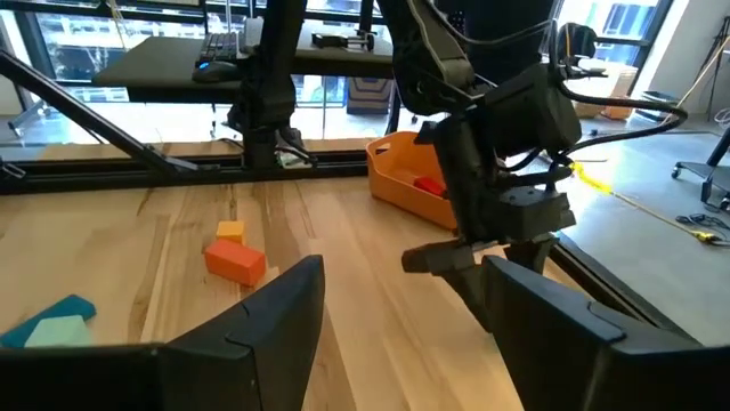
How far do I need to slide sideways to line up with the orange block at <234, 262> (centimeters)? Use signs: + is left.
16
How far past the fingertips, in the pointing direction, is the blue block at <72, 306> (centimeters)?
19
Given the gripper's current pointing direction, how far ahead of the fingertips is the orange block at <234, 262> (centimeters)?
26
Does the blue block at <72, 306> lie left or right of the jaws?
left
